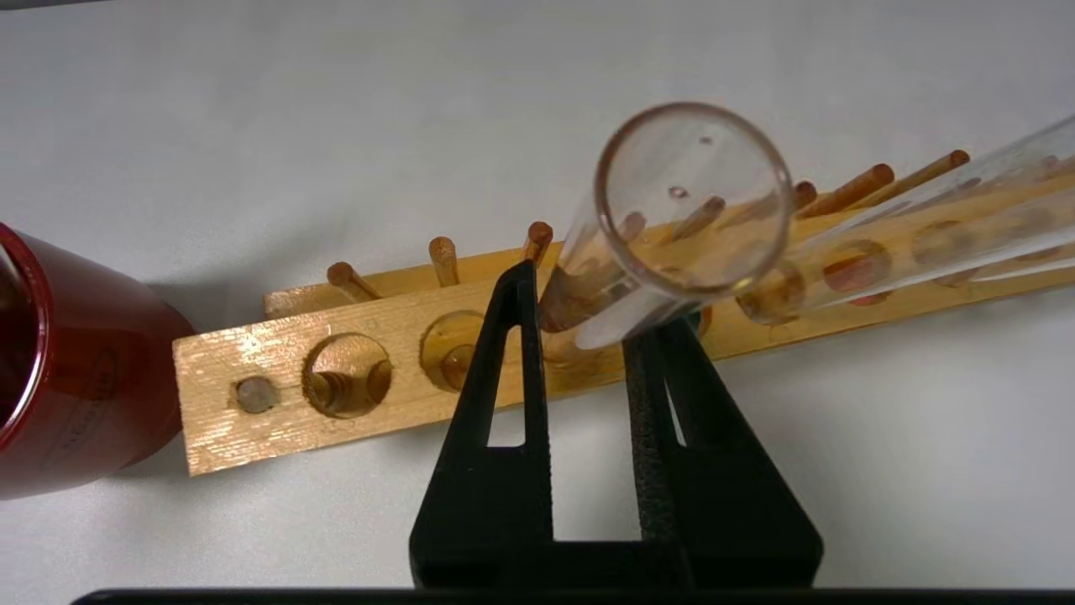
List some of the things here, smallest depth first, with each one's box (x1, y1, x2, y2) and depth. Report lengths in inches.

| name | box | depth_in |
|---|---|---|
| wooden test tube rack | [174, 238, 1075, 475] | 5.7 |
| red cup | [0, 224, 193, 499] | 5.9 |

